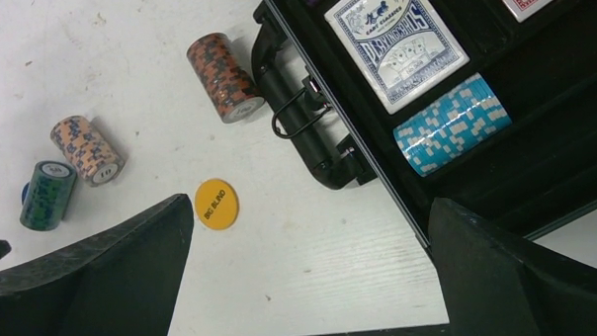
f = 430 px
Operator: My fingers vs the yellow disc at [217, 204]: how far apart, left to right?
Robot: 9.1 centimetres left.
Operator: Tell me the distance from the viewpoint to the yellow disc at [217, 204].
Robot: 40.3 centimetres.
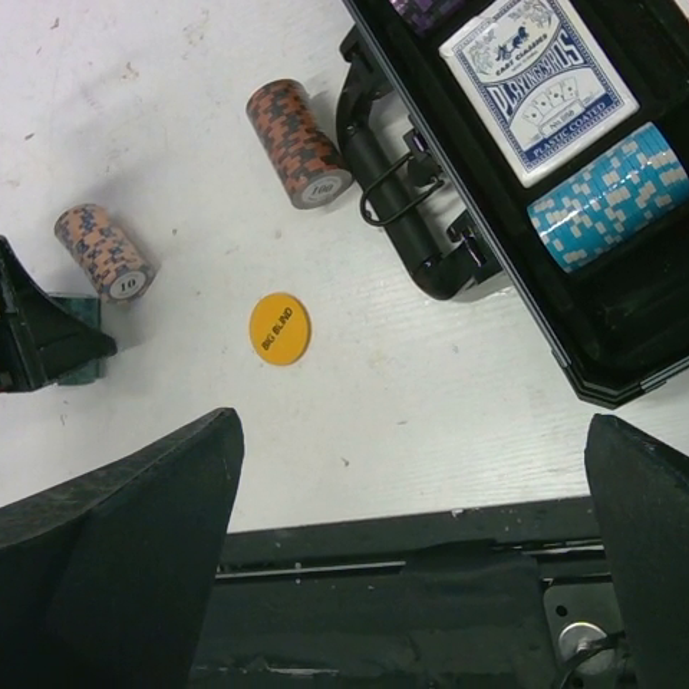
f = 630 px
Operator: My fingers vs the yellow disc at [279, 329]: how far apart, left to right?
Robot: 9.3 centimetres left.
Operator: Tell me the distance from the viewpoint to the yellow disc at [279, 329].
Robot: 41.5 centimetres.
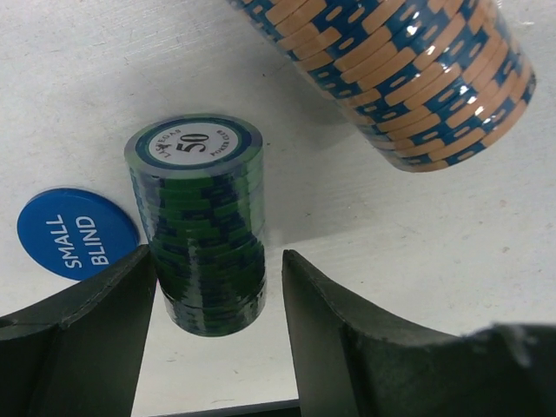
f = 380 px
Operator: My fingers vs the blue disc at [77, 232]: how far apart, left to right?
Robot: 5.8 centimetres left.
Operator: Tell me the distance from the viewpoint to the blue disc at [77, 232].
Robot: 15.3 centimetres.
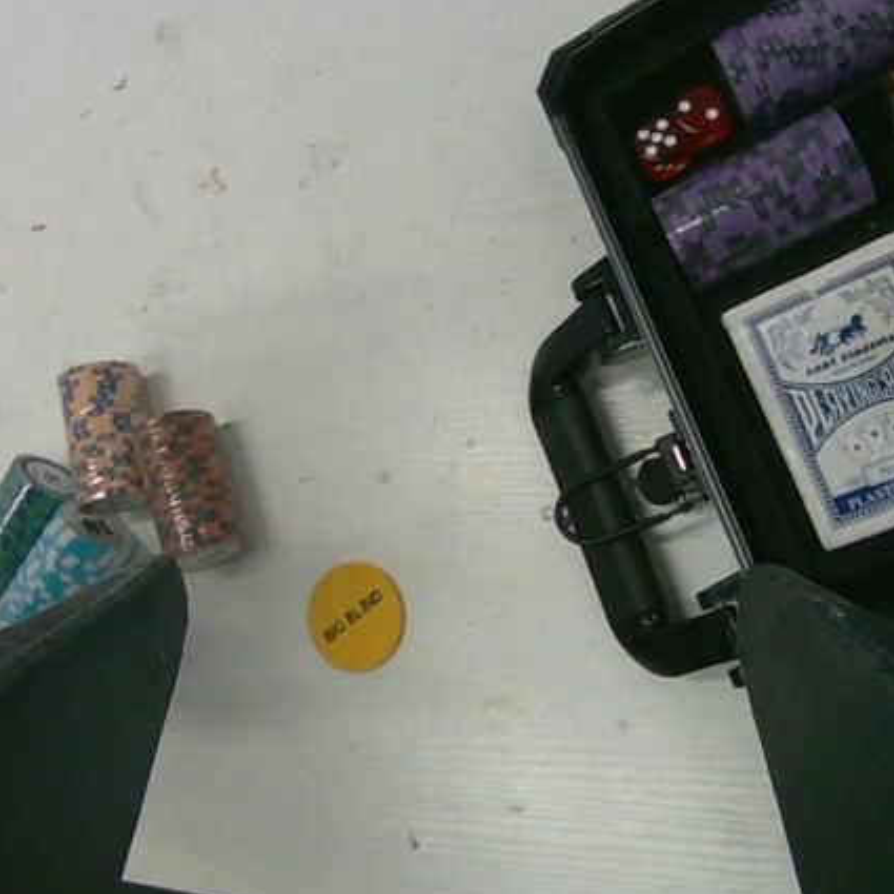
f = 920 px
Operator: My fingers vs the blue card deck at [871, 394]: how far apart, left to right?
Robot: 13.3 centimetres right.
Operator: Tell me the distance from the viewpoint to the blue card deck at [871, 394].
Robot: 29.8 centimetres.
